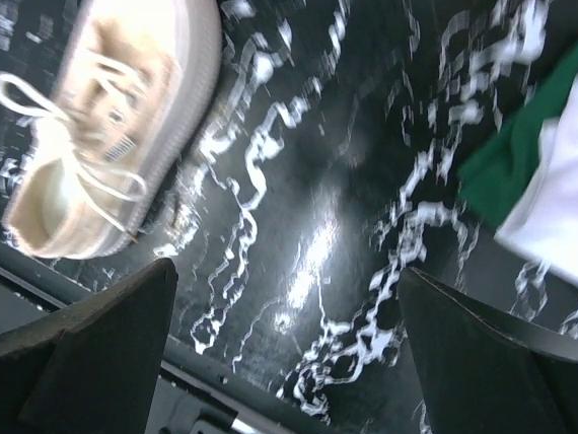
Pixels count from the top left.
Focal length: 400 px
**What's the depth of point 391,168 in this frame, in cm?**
around 30.7 cm

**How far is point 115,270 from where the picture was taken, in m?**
around 0.372 m

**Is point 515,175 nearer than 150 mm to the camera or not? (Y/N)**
N

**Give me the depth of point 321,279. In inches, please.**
around 13.1 in

